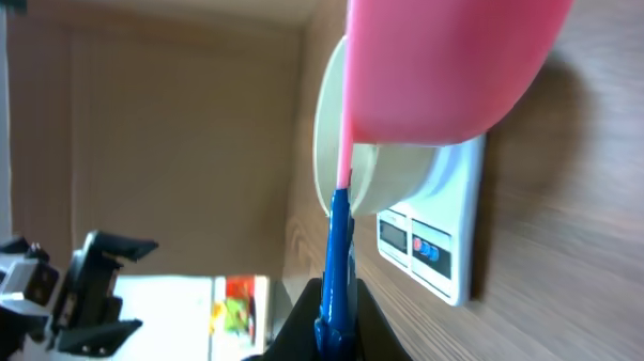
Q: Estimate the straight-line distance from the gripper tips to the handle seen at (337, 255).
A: 1.0 inches
